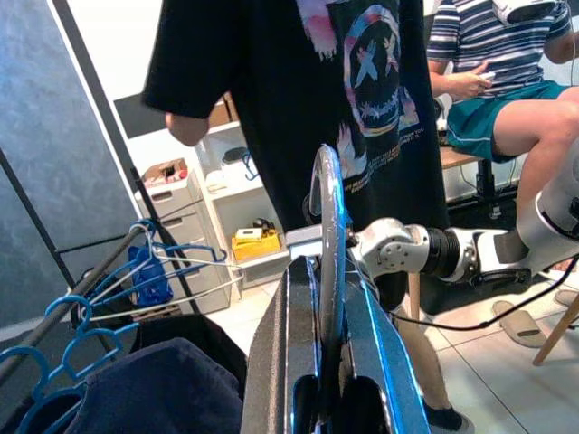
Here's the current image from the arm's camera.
How much farther than the spot at (394, 353) is the spot at (349, 119) from the camera? Answer: 49.8 centimetres
i need the depth for the spot at (532, 54) Answer: 122.3 centimetres
distance from camera to the spot at (469, 137)? Answer: 131.0 centimetres
Tell me the depth offset from the spot at (364, 360) to the spot at (351, 172). Answer: 53.7 centimetres
Depth of the spot at (394, 141) from the viewer? Answer: 64.6 centimetres
